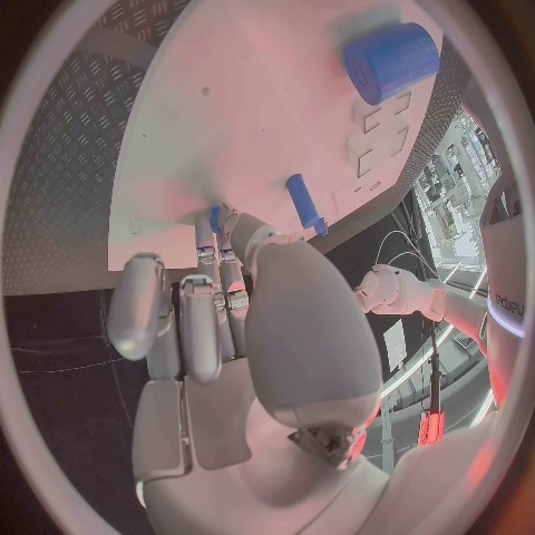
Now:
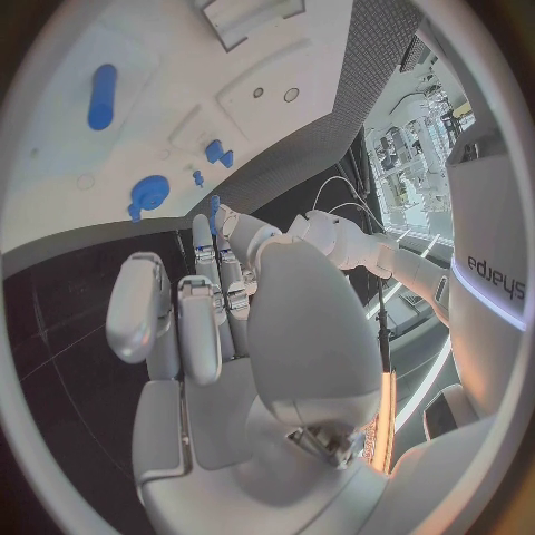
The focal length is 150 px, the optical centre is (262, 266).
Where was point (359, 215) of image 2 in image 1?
[413, 261]
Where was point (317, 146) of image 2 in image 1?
[378, 205]
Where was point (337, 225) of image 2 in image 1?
[398, 276]
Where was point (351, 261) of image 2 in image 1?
[409, 307]
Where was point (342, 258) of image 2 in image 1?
[403, 304]
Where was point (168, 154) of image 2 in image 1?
[288, 225]
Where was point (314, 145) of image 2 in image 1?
[377, 205]
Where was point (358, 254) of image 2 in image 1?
[415, 300]
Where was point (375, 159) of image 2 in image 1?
[419, 191]
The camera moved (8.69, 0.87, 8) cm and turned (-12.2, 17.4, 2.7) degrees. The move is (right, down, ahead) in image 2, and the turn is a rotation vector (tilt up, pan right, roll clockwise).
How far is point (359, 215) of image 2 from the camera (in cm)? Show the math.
Match in image 1: (413, 261)
Lens distortion: too large to triangulate
Estimated depth ≈ 65.7 cm
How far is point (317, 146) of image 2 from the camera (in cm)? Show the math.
Match in image 1: (378, 205)
Lens distortion: too large to triangulate
Estimated depth ≈ 35.0 cm
